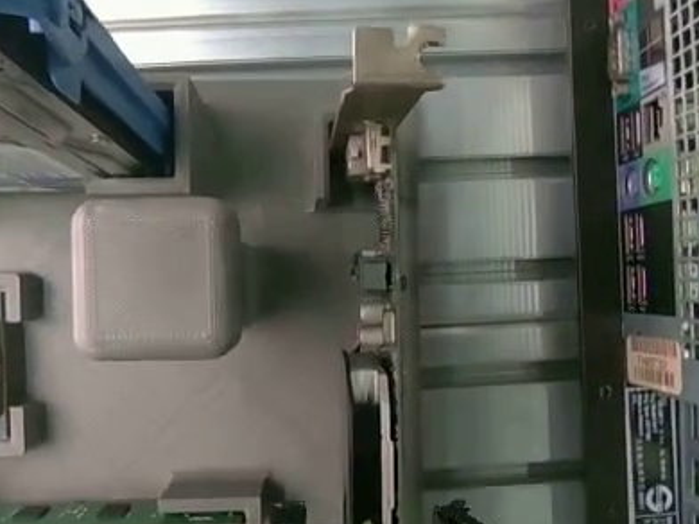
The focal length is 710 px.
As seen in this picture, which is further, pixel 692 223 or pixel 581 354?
pixel 581 354

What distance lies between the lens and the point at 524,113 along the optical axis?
0.275 metres

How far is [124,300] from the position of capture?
124 millimetres

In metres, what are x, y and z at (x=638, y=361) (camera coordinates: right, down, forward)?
(0.101, 0.035, 0.245)

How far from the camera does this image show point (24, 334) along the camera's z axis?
0.257 meters

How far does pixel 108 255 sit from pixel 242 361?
146 millimetres

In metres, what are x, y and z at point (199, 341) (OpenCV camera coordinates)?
(-0.027, 0.014, 0.125)

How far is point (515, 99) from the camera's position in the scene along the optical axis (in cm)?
27.5

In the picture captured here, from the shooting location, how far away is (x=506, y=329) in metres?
0.273

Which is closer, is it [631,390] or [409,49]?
[409,49]

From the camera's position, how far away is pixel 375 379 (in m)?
0.192

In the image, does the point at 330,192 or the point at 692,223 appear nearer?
the point at 692,223

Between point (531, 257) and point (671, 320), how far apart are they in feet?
0.204

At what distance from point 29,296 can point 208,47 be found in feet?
0.374

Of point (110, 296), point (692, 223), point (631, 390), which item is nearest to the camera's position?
point (110, 296)

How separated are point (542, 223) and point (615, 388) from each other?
68 mm

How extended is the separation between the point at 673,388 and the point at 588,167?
8.4 centimetres

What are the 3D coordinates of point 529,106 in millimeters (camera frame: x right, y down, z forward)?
(69, -59, 275)

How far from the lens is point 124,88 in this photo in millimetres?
182

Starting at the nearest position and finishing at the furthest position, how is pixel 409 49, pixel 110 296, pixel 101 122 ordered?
pixel 110 296 → pixel 409 49 → pixel 101 122

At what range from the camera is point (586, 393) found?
0.850 ft

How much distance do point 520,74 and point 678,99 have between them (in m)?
0.071

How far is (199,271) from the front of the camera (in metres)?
0.124
